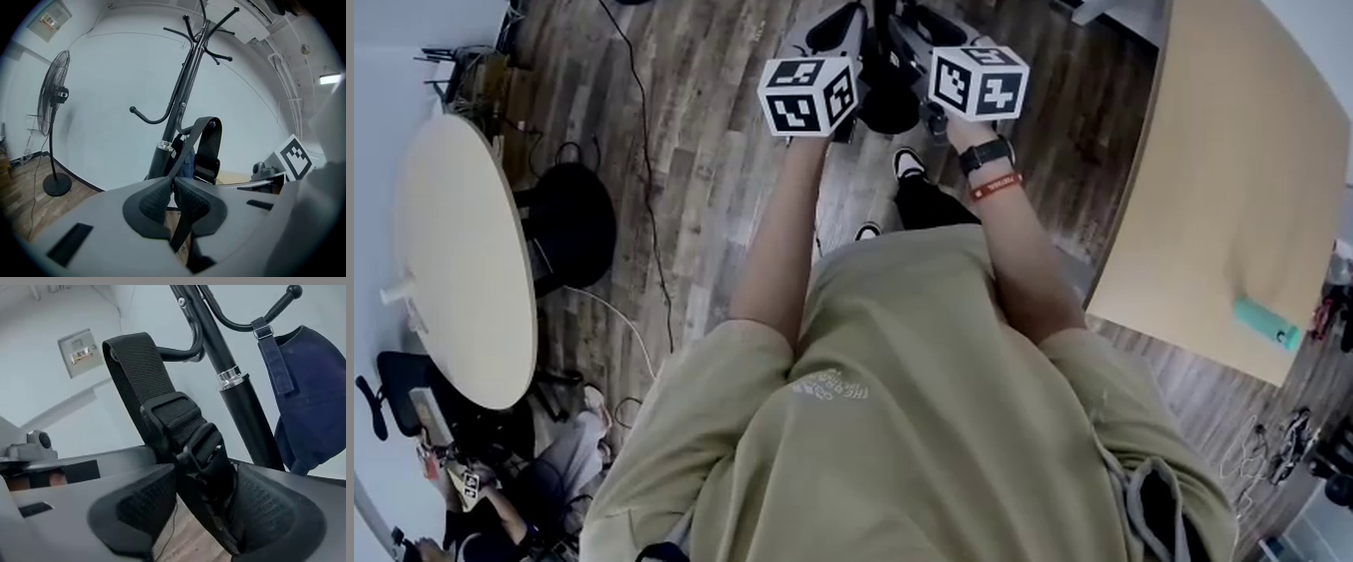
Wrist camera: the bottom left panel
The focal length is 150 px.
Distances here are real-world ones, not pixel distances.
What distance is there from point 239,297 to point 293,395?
2.474 feet

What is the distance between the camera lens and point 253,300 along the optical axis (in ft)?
1.63

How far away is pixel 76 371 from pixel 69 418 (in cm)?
63.7

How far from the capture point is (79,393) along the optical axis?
1.95 m

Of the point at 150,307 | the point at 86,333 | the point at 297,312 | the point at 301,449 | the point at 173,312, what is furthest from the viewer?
the point at 86,333

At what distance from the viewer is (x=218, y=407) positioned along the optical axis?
1260 millimetres

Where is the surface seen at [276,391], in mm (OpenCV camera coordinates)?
(114, -32, 140)

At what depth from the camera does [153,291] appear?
1.08m

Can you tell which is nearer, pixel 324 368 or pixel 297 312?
pixel 324 368

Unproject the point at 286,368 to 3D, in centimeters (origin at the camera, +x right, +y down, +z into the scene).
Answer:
(12.3, -5.6, 12.7)

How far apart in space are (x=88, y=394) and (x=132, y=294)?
55.75 inches

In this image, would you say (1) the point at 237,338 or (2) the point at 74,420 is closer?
(1) the point at 237,338

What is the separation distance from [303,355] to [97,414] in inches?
90.30

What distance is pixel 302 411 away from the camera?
0.435ft

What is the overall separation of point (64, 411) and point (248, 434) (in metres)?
2.35

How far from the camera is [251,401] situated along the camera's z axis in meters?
0.19

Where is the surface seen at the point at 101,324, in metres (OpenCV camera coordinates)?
(-1.155, -1.417, 1.925)

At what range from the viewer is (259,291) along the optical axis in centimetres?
44.5

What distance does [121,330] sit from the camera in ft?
6.62

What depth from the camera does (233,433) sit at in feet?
4.26

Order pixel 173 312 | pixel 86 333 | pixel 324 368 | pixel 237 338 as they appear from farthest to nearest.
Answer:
pixel 86 333 > pixel 173 312 > pixel 237 338 > pixel 324 368

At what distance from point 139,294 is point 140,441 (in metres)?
1.92
